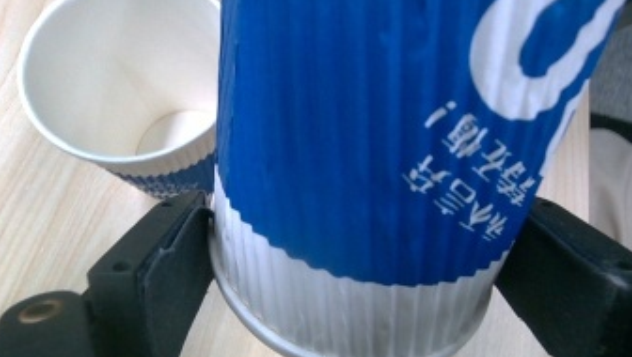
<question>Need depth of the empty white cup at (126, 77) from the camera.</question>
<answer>It's roughly 200 millimetres from the lens.</answer>
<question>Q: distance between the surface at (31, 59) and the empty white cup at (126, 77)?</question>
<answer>approx 55 millimetres</answer>
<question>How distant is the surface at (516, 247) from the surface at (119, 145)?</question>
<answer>Straight line: 194 millimetres.</answer>
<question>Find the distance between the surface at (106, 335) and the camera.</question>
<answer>About 66 millimetres from the camera.</answer>
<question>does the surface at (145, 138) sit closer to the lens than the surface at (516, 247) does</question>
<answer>No</answer>
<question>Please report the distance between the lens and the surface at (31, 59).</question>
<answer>146 millimetres or so.</answer>
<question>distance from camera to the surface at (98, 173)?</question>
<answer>I'd estimate 224 millimetres.</answer>
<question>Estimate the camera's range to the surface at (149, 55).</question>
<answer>Close to 197 millimetres.</answer>
